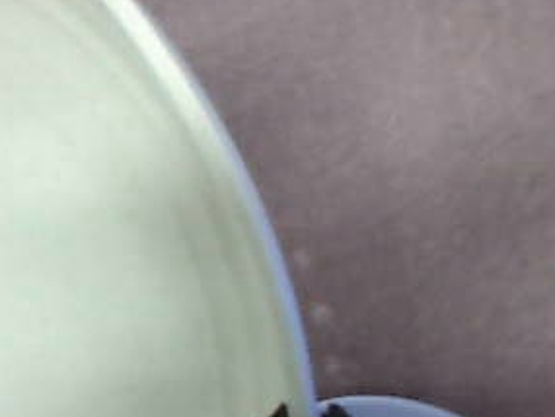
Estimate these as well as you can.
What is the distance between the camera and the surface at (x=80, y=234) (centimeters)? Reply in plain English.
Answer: I'd estimate 15.3 cm.
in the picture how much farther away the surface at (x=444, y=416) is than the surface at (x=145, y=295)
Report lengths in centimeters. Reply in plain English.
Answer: It's 17.1 cm farther away.
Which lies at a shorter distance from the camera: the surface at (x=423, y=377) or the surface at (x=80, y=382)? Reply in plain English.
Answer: It's the surface at (x=80, y=382).
